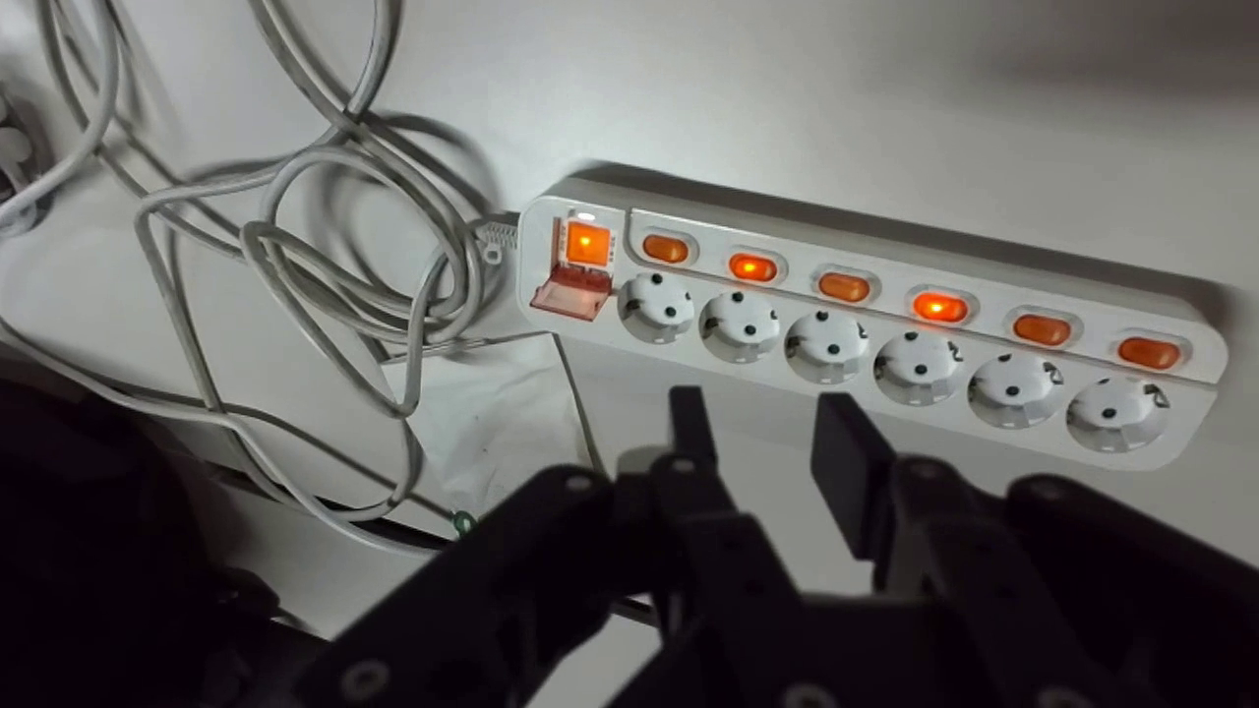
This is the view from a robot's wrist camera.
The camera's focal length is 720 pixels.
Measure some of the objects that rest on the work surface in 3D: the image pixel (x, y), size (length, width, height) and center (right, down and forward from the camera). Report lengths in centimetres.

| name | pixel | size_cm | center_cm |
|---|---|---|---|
| gray cable | [253, 234] | [12.5, 3.6, 9.5] | [-14.9, -2.8, 39.8] |

